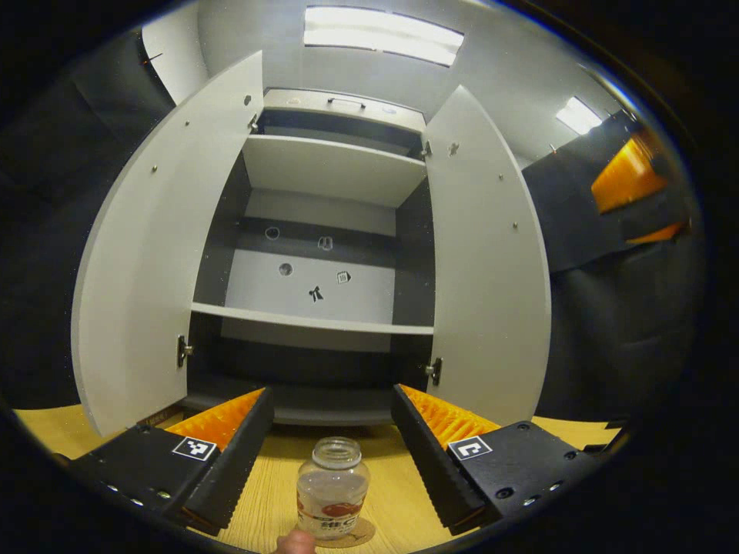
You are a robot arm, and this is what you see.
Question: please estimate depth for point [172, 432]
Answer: 5.5 cm from the camera.

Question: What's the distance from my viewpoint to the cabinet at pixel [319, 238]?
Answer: Around 69.3 cm.

